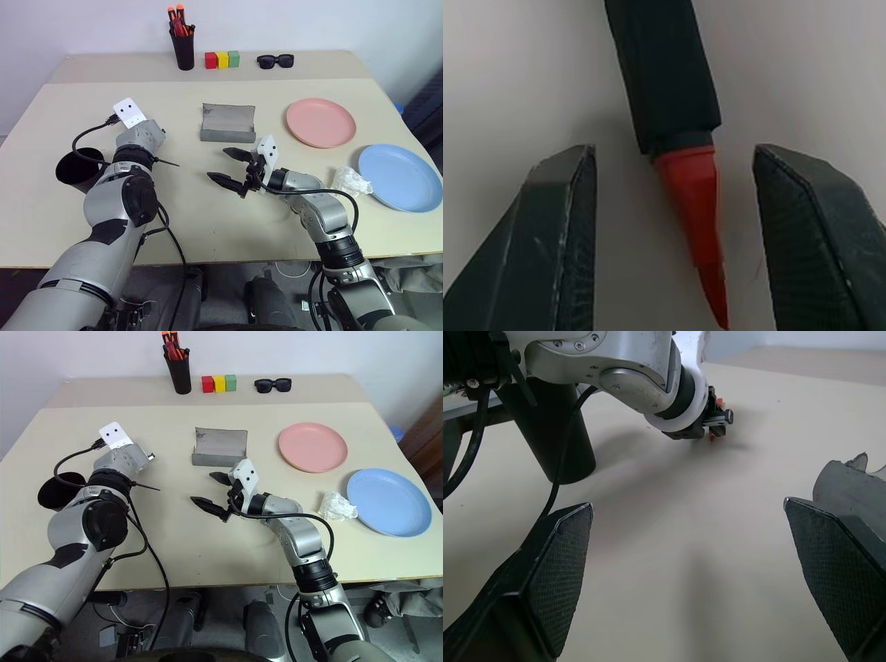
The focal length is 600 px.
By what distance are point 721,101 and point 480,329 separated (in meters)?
0.07

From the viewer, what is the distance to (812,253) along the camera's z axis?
76 mm

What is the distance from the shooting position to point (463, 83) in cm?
11.3

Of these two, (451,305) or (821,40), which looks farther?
(821,40)

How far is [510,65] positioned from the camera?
116mm

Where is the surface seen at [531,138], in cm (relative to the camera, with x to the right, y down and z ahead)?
(-2.5, -0.5, 11.3)

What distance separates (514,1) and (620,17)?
0.98 inches

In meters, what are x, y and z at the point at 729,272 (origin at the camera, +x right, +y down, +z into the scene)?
(0.012, 0.019, 0.112)

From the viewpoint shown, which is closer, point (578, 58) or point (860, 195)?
point (860, 195)

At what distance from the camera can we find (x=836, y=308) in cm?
6.9

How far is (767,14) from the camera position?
128mm

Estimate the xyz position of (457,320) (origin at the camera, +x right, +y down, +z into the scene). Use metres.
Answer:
(-0.022, 0.017, 0.065)

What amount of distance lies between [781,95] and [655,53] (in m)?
0.03

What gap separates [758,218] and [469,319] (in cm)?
6.5

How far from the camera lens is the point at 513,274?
0.07 meters

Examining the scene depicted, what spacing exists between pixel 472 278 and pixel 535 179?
0.070ft

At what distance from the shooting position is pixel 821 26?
0.13m

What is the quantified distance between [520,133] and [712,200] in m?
0.04

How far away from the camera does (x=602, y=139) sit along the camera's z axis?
0.12 meters

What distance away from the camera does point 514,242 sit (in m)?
0.07
